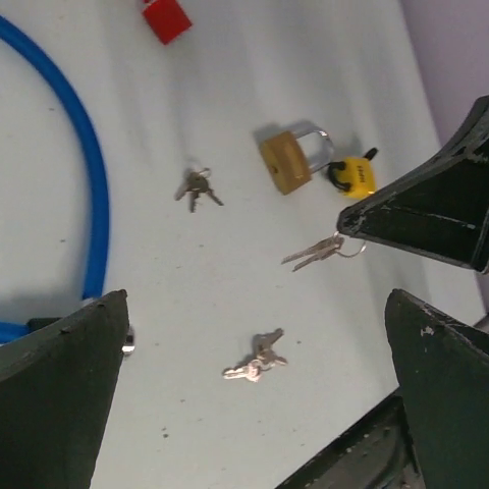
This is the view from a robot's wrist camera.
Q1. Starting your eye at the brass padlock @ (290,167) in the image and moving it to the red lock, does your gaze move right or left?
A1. left

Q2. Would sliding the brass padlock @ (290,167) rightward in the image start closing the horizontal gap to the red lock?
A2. no

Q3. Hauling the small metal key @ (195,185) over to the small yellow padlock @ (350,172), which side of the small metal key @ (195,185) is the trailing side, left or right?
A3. left

